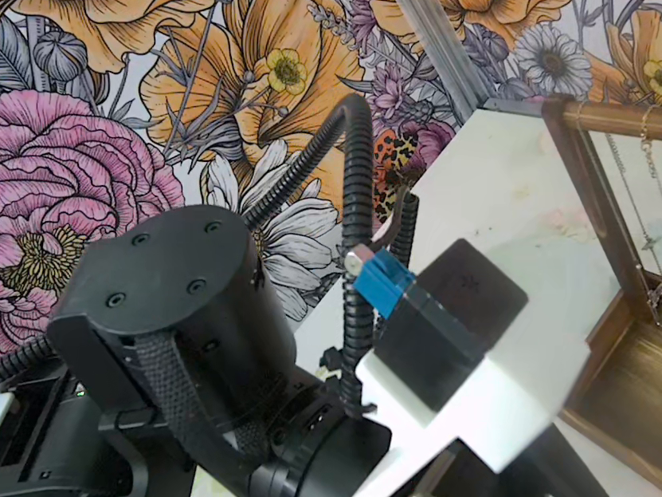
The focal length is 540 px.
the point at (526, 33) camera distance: 70.7 cm
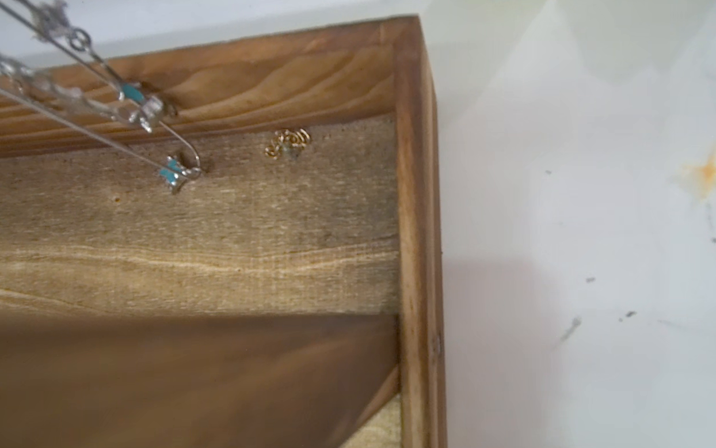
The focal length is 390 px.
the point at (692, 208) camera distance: 10.3 cm
